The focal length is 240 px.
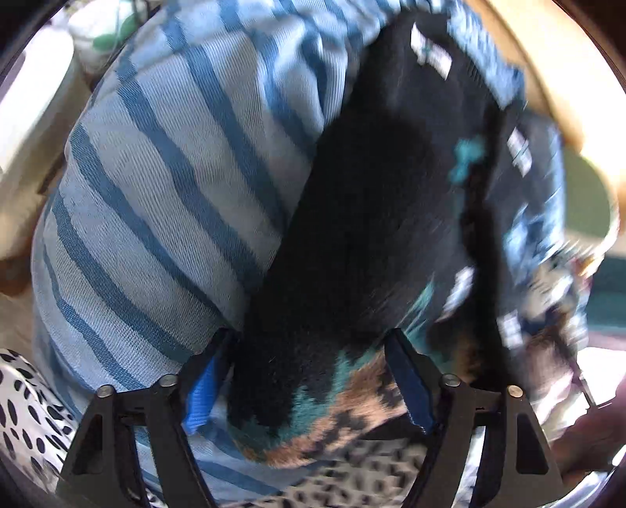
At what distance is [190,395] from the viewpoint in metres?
0.066

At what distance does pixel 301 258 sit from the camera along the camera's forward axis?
109 millimetres

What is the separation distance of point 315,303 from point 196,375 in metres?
0.057

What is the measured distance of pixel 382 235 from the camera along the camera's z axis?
0.100 meters

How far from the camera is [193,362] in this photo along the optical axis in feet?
0.270

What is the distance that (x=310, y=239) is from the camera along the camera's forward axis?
4.27 inches

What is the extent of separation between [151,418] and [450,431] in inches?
3.38

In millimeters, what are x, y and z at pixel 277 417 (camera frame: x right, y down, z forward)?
(-15, 72, 100)

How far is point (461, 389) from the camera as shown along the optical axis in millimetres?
63

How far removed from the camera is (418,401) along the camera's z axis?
7.3 cm

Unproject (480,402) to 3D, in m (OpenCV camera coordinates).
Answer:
(0.062, 0.049, 0.060)

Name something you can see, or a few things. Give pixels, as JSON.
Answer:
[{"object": "sweater", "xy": [376, 219]}, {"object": "black-and-white spotted cloth", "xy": [24, 410]}]

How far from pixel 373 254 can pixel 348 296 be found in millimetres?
21

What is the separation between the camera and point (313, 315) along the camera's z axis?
10.3 centimetres
